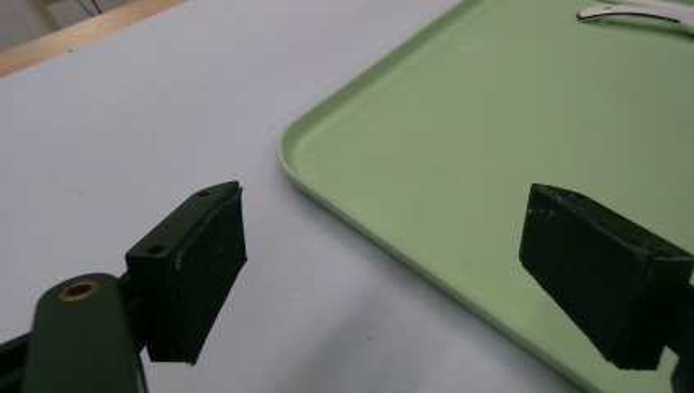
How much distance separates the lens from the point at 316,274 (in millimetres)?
174

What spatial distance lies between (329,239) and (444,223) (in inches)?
2.39

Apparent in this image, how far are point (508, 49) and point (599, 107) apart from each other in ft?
0.271

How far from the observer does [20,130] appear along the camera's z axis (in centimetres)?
24.4

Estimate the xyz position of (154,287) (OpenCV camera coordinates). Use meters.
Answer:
(-0.036, 0.017, 0.066)

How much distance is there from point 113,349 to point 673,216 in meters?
0.246

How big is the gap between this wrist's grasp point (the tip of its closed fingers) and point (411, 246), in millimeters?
74

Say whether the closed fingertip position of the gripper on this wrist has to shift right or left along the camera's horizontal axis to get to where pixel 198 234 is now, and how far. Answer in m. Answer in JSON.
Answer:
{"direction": "left", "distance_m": 0.040}

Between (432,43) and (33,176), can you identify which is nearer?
(33,176)

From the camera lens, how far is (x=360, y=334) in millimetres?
157

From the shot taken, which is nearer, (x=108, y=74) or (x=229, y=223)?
(x=229, y=223)

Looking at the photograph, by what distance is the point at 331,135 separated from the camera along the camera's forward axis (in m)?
0.227

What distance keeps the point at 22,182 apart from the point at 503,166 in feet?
0.953

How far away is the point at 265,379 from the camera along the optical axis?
147 mm

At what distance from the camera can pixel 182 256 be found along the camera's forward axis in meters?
0.067

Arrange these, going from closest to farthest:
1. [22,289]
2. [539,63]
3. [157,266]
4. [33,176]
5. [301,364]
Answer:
1. [157,266]
2. [301,364]
3. [22,289]
4. [33,176]
5. [539,63]

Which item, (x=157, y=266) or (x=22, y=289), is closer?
(x=157, y=266)

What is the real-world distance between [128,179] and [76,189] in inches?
1.19

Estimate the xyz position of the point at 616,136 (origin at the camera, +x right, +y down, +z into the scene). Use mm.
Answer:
(169, -38, 222)

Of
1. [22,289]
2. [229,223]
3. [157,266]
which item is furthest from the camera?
[22,289]

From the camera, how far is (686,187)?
19.7 cm

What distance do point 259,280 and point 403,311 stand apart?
7.0 centimetres

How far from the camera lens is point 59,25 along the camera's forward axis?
1060 mm

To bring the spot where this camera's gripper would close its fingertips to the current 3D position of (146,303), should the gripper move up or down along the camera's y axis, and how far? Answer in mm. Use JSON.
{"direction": "down", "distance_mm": 18}

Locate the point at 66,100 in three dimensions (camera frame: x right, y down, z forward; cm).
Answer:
(-20.9, -7.2, 26.2)

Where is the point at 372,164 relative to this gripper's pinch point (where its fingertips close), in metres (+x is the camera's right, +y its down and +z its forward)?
(0.005, -0.021, 0.100)

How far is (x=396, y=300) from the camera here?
0.165 meters
